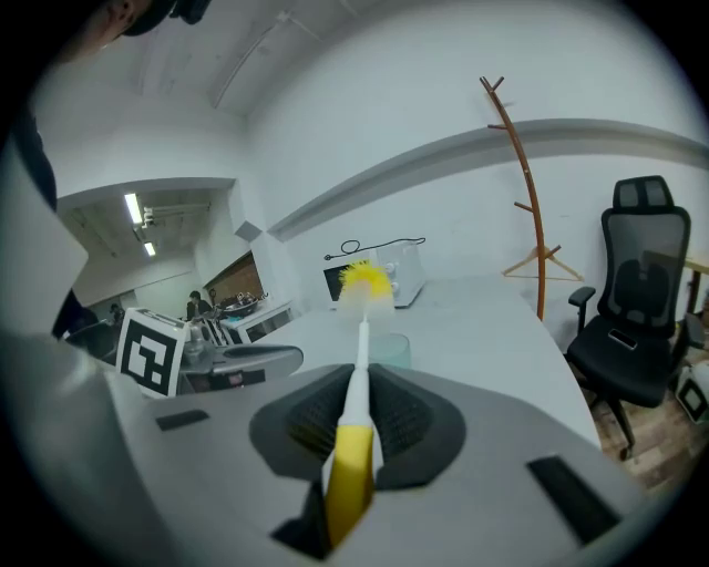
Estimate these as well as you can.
Tell me how far into the scene the point at (376, 303) sits, measured from the camera. Give it in centimetres.
approximately 15.8 cm
distance from camera to the point at (316, 341)? Give it in centimetres.
approximately 55.0 cm
The point at (276, 255) and the point at (346, 198): which of them is farther from the lens?
the point at (276, 255)
Which one is deeper in the image, the point at (312, 289) or the point at (476, 188)?
the point at (312, 289)
What's the camera's distance to the point at (389, 264)? Give it in centimetres.
approximately 59.1 cm
